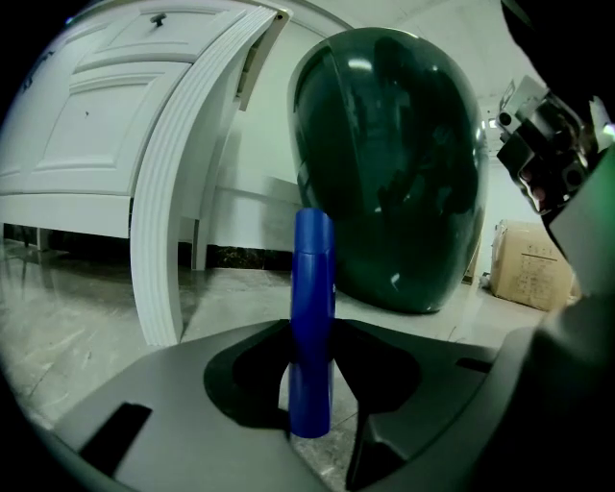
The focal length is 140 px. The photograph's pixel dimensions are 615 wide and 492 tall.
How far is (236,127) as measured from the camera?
62.2 cm

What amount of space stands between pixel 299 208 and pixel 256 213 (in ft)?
0.71

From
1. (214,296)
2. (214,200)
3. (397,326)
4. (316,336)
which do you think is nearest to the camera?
(316,336)

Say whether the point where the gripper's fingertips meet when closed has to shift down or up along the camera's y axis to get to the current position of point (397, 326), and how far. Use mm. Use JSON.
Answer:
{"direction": "down", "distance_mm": 139}

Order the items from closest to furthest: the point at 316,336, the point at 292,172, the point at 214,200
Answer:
the point at 316,336 < the point at 214,200 < the point at 292,172

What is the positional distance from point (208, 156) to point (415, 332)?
77.1cm

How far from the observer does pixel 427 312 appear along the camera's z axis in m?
0.35

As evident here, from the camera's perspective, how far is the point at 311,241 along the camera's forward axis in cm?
9.6

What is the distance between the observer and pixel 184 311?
0.23 meters

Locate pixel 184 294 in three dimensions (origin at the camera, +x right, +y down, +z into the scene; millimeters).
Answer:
(-318, 122, 295)

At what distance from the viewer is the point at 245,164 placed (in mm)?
684

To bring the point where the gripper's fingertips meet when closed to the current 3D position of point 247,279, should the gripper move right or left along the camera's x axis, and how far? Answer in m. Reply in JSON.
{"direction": "left", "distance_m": 0.233}

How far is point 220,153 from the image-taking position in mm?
456

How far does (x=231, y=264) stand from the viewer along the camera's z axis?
1.910ft

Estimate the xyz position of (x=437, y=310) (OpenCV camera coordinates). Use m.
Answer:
(0.435, 0.216, 0.370)

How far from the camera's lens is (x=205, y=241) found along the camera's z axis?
49.2cm

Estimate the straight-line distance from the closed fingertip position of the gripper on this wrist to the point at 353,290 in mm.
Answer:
354

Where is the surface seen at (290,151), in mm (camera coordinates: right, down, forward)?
(-113, -593, 796)

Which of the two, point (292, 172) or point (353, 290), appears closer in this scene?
point (353, 290)

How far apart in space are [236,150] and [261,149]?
0.461 feet

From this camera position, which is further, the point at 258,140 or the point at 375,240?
the point at 258,140

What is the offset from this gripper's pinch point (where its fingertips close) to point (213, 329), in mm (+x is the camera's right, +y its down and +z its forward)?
(-180, 95, 104)

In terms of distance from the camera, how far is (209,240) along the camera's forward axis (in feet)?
1.73

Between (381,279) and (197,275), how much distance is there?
0.59 m

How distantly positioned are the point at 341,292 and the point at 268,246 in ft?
1.26

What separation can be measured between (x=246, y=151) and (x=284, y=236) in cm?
52.7

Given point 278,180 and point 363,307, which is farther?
point 278,180
